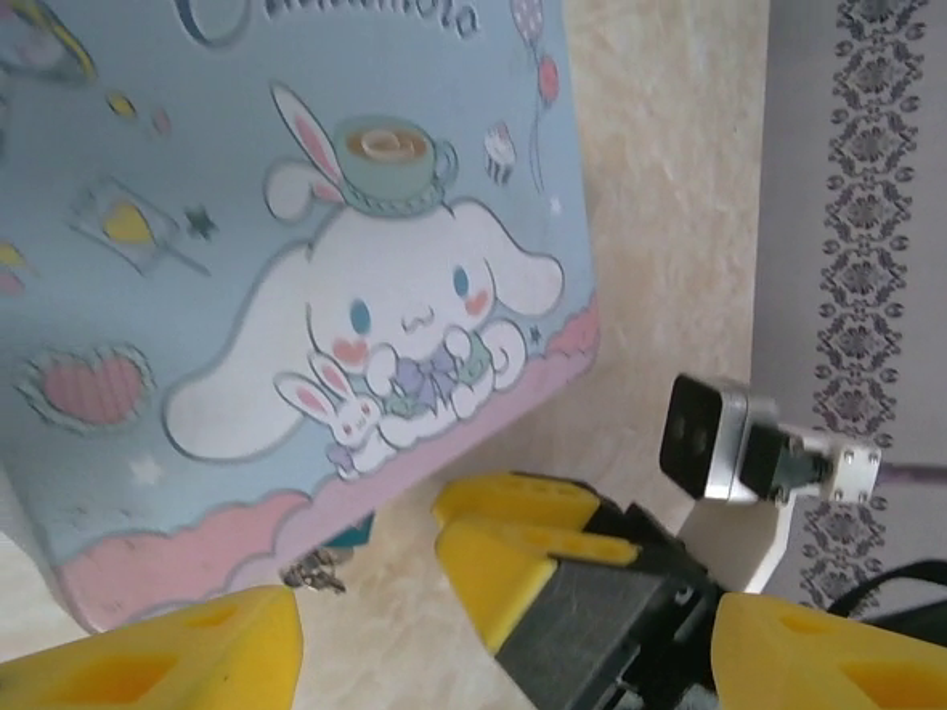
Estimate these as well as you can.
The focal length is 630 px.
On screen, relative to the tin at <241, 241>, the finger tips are lower.
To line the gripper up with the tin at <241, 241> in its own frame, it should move 0.052 metres left and 0.044 metres up.
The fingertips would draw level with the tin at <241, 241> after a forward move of 0.053 metres.
